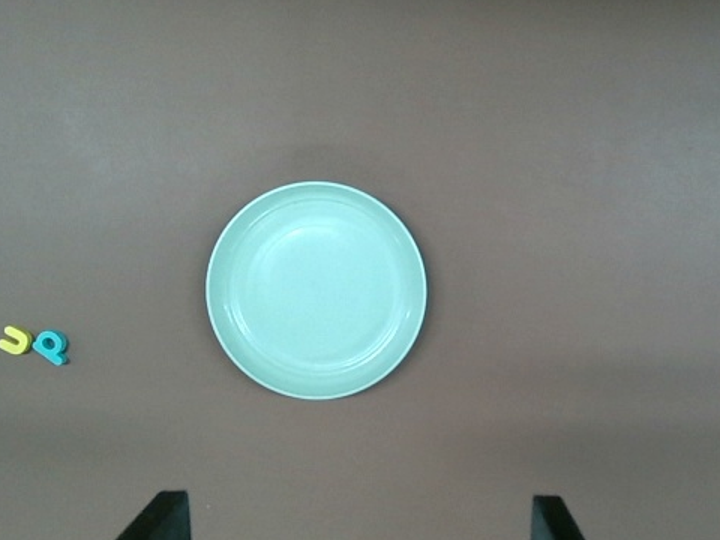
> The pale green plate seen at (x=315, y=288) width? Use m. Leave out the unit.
0.202
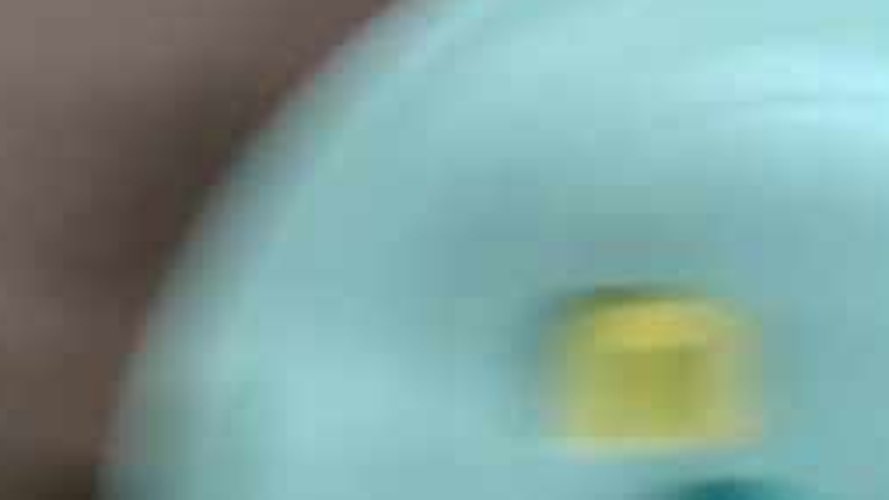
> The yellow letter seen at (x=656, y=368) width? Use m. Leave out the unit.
0.032
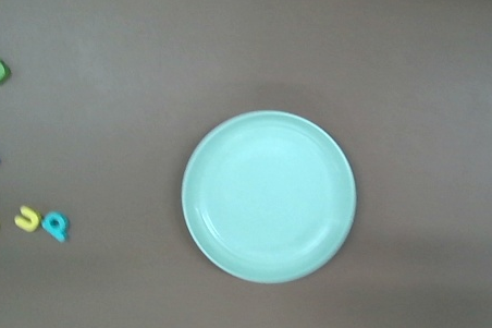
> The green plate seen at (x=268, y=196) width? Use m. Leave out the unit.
0.201
